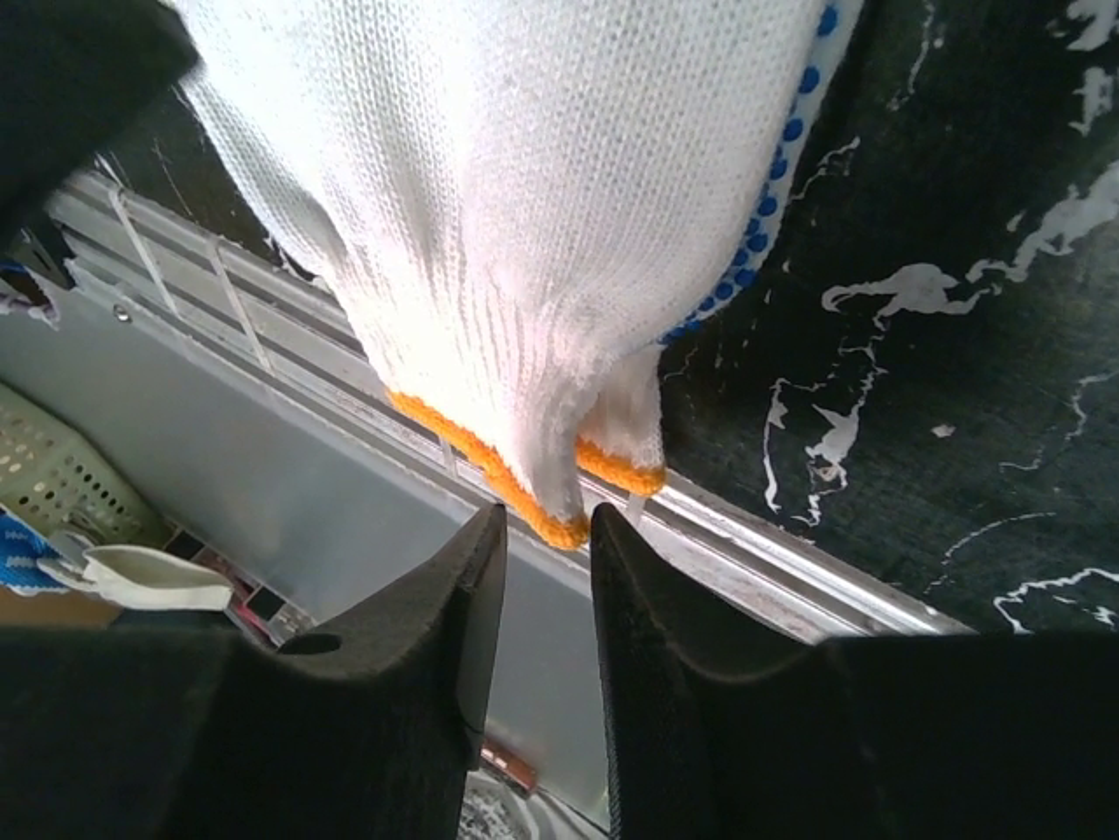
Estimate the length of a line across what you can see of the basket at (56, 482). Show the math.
True size ~ 8.4 cm
Edge pixels: (32, 527), (93, 449)
Apparent size = sqrt((93 - 32)**2 + (527 - 449)**2) = 99 px
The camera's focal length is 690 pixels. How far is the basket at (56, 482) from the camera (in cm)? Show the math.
Depth = focal length * true size / apparent size = 690 * 8.4 / 99 = 58.5 cm
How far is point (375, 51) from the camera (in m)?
0.11
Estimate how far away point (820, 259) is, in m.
0.11
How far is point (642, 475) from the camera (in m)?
0.15
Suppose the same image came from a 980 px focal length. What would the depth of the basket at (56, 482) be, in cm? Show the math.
Depth = focal length * true size / apparent size = 980 * 8.4 / 99 = 83.2 cm
